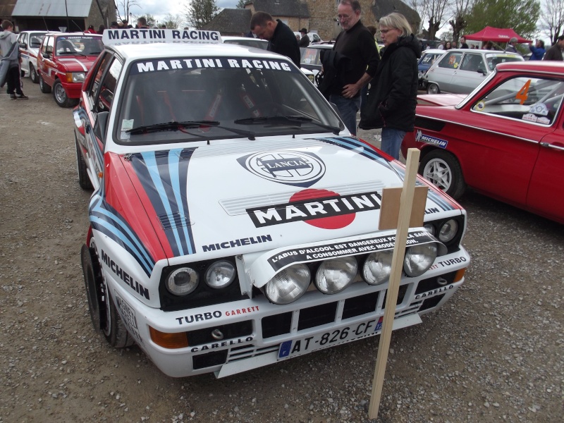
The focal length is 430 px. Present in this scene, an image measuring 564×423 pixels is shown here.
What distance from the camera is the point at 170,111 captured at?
2867mm

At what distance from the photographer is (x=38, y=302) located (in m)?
3.02

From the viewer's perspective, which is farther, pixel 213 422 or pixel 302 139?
pixel 302 139

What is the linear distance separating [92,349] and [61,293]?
735mm

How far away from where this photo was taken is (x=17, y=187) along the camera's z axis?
5.19 meters

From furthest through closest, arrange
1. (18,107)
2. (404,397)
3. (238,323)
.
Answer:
(18,107) > (404,397) > (238,323)

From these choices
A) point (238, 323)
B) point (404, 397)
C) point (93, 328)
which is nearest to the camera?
point (238, 323)

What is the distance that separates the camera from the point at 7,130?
26.2 ft

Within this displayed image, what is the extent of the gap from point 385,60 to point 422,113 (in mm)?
1180

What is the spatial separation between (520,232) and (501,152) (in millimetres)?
817

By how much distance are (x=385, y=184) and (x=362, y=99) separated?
10.1ft

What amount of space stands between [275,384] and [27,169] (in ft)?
16.6

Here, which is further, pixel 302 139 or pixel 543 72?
pixel 543 72

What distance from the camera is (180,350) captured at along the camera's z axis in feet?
6.23

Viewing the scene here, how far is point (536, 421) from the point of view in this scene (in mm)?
2215

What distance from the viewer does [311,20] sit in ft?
184

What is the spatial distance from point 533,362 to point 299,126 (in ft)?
6.96

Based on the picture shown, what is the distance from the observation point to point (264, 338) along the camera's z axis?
204 cm

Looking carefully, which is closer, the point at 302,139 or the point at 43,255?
the point at 302,139

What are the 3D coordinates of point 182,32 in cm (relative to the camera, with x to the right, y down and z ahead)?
(-91, -165, 402)

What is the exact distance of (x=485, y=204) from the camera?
502cm

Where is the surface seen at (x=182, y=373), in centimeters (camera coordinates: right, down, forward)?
(-47, 76, 204)

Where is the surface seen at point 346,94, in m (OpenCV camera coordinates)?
(0.69, -1.24, 4.62)
